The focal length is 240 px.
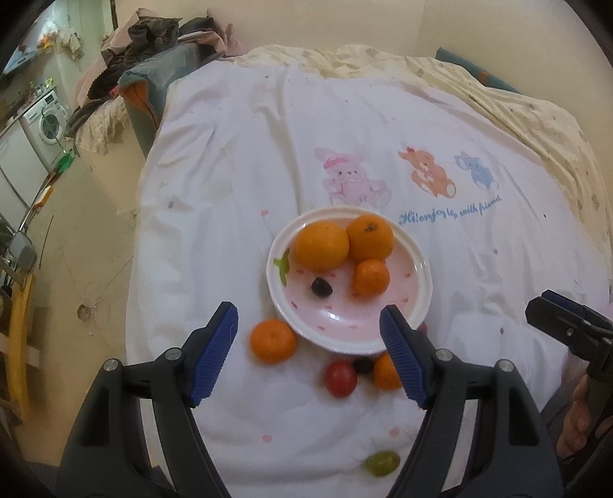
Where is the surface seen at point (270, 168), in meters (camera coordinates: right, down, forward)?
(-0.061, -0.125, 0.367)

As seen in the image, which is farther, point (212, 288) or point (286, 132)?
point (286, 132)

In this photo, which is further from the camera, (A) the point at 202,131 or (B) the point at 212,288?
(A) the point at 202,131

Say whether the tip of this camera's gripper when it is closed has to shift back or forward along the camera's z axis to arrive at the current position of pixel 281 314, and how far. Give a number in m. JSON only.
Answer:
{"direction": "forward", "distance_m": 0.096}

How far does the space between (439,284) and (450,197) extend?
0.19 m

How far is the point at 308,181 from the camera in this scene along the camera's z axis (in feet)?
1.19

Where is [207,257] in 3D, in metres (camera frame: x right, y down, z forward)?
(-0.118, 0.013, 0.261)

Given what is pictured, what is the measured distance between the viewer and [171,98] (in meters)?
0.35

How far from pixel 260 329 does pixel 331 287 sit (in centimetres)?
10.4

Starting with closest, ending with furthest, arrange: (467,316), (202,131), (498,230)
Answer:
(467,316)
(498,230)
(202,131)

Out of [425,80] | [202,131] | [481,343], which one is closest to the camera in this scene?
[481,343]

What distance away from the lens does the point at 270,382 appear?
0.20 m

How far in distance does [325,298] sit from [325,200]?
14.9 centimetres

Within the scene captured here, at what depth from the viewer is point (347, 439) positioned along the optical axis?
0.17 m

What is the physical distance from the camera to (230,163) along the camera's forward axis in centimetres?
35.9

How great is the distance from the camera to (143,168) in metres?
0.33

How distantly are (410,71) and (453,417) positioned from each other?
1288 mm

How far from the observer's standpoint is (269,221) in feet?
1.02

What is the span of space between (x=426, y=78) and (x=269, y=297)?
3.807 ft

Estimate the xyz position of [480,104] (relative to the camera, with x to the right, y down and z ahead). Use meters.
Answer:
(0.695, -0.572, 0.628)

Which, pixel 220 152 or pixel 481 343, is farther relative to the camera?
pixel 220 152

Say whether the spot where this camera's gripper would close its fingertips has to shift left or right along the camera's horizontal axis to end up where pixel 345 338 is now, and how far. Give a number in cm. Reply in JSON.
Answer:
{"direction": "right", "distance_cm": 3.9}

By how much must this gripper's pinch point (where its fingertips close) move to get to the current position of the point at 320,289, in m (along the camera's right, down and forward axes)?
(0.014, 0.014, 0.129)

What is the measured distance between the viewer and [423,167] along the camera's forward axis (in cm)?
40.7

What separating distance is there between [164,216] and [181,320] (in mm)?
152

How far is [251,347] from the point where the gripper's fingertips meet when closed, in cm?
11.2

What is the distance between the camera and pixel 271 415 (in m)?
0.18
